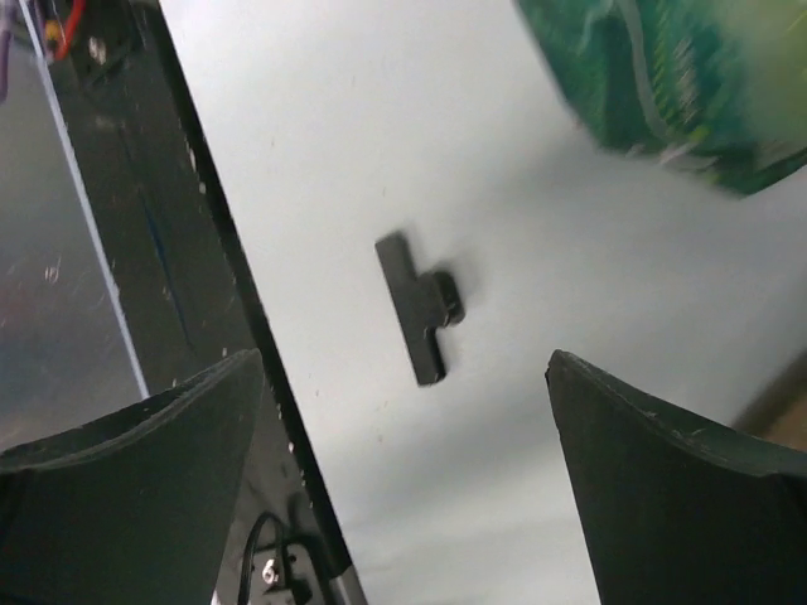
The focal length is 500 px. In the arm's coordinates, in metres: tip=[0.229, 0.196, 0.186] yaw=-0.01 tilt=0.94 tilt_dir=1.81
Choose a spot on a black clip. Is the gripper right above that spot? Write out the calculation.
Black clip: at (420, 306)
Where the gripper would land: (496, 335)
Offset right in the picture ≈ -0.046 m
Offset up in the picture ≈ 0.019 m
Picture right, in the arm's axes = (cos(yaw), sin(yaw)) = (cos(-0.01), sin(-0.01)) = (1.000, -0.010)
Picture up, in the arm's axes = (-sin(yaw), cos(yaw)) = (0.010, 1.000)
Move = offset right · picture right + offset up · picture up = -0.046 · (1.000, -0.010) + 0.019 · (0.010, 1.000) = (-0.046, 0.019) m
Target = tip + move = (0.229, 0.196) + (-0.046, 0.019) = (0.183, 0.215) m
Distance to move = √((-0.046)² + 0.019²) = 0.050 m
Lined up (within 0.02 m)? 0.050 ≥ 0.02, so no
